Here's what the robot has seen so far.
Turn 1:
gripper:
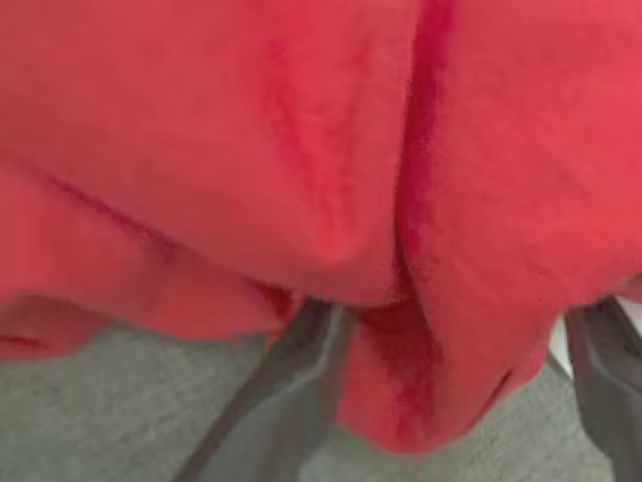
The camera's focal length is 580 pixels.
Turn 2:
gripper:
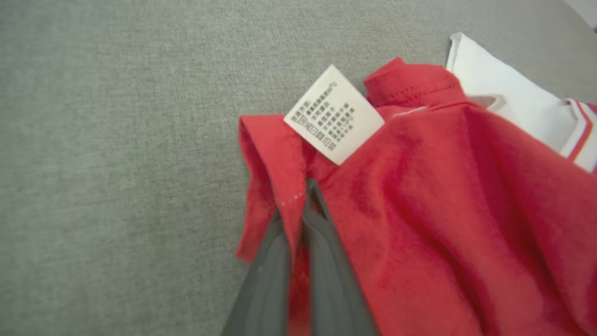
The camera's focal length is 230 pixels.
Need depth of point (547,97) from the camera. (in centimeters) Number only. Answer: 17.0
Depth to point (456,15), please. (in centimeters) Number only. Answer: 18.5
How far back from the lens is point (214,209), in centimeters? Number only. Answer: 8.7
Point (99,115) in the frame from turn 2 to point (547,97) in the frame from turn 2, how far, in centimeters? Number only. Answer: 29.5
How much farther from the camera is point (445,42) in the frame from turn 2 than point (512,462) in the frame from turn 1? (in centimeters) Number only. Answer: 2.6
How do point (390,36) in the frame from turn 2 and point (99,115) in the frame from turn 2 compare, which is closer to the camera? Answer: point (99,115) in the frame from turn 2
